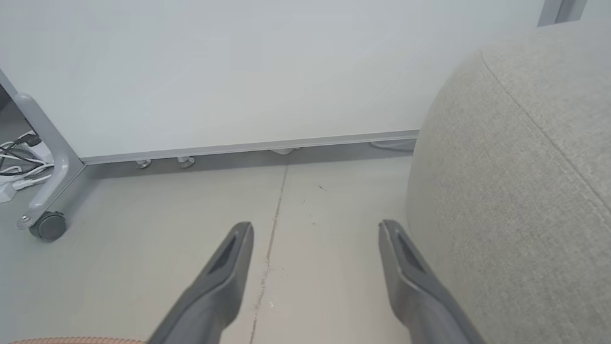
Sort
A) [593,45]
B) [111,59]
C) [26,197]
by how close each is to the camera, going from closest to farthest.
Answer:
[593,45] → [111,59] → [26,197]

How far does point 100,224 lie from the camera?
63.0 cm

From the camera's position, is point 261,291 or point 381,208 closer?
point 261,291

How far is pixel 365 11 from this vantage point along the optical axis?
1.559 feet

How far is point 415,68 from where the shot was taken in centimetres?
53.4

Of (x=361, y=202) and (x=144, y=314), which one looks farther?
(x=361, y=202)

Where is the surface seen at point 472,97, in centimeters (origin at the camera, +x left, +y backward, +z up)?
(-13.0, -24.2, 5.9)

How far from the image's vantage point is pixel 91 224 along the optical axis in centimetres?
63.4

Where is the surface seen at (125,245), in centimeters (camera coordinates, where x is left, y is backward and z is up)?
(33.7, -58.2, -13.7)

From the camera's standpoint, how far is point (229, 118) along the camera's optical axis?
0.609 m

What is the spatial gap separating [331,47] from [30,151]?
2.918 feet

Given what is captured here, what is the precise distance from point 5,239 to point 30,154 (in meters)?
0.313

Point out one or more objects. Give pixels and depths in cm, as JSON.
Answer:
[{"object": "pale partition panel", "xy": [223, 45], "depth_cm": 51.4}, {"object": "caster wheel", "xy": [50, 226], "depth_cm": 60.4}, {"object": "seat", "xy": [572, 203], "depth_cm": 14.0}]

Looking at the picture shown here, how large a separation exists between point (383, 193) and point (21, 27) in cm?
67.6

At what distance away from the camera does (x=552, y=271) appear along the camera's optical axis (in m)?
0.135

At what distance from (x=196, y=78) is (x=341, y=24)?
0.871 ft

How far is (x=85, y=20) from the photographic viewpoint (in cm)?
49.0

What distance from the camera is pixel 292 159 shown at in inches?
28.11
